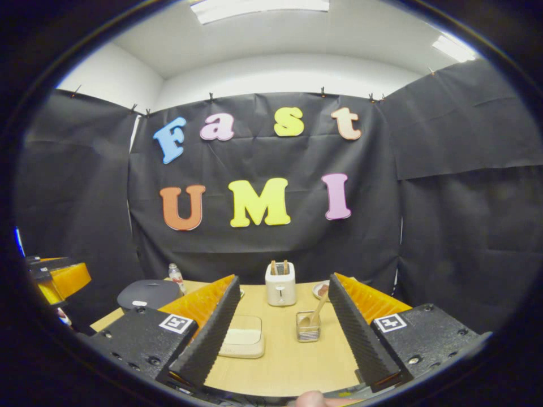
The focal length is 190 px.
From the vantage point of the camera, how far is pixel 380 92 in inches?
48.52

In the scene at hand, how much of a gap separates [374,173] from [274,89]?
106.5 centimetres

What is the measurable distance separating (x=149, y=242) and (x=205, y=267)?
1.388 ft

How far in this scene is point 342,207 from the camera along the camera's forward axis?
3.507 ft

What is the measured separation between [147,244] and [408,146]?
1.90 meters

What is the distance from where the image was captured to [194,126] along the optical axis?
110.5 centimetres

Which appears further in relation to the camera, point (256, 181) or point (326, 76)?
point (326, 76)

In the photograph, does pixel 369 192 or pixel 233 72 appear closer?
pixel 369 192

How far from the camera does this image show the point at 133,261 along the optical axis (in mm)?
901

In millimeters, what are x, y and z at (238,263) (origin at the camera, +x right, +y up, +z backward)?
(-206, -415, -1048)

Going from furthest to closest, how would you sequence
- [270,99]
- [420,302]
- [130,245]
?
[270,99], [130,245], [420,302]

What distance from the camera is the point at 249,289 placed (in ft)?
2.84

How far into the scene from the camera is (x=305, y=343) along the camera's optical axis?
1.321 ft

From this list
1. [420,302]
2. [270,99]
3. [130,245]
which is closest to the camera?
[420,302]

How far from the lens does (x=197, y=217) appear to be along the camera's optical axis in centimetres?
107.1

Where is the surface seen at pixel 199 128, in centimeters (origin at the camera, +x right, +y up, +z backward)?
(-50.9, 60.0, -111.3)

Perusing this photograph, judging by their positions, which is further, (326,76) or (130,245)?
(326,76)

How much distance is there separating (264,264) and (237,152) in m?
0.81

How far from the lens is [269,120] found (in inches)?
45.74

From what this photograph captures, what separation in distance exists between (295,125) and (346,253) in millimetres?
1036

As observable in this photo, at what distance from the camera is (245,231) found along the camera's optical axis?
1.08 meters

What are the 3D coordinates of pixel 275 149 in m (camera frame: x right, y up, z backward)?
(0.021, 0.398, -1.140)

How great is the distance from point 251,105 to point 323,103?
56.7cm
